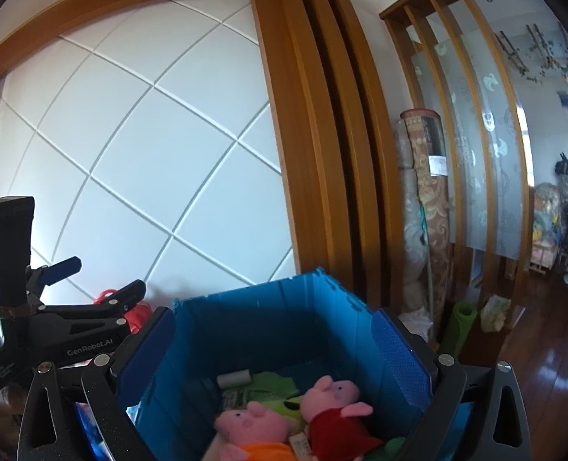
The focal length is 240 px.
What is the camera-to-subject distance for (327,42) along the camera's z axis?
0.738 m

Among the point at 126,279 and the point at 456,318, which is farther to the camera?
the point at 456,318

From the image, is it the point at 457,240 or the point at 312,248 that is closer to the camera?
the point at 312,248

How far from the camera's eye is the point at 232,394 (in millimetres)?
515

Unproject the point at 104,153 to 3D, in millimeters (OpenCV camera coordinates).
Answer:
(-667, -297, 674)

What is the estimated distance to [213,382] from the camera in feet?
1.822

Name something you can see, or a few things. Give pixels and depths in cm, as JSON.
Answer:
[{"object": "red dress", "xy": [337, 435], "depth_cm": 25.3}]

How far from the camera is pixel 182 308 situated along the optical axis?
0.544 m

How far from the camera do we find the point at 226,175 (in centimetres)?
84.3

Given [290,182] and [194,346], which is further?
[290,182]

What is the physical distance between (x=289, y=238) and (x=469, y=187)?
3.359 ft

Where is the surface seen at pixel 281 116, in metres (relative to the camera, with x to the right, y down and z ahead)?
(-0.007, -0.400, 0.765)

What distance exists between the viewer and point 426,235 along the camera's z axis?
0.986 meters

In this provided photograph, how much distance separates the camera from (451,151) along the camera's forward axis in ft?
3.221

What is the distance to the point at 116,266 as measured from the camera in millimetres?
742

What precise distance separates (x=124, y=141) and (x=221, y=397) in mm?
922

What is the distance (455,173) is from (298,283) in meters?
1.048

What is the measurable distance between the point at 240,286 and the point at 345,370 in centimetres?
55.3
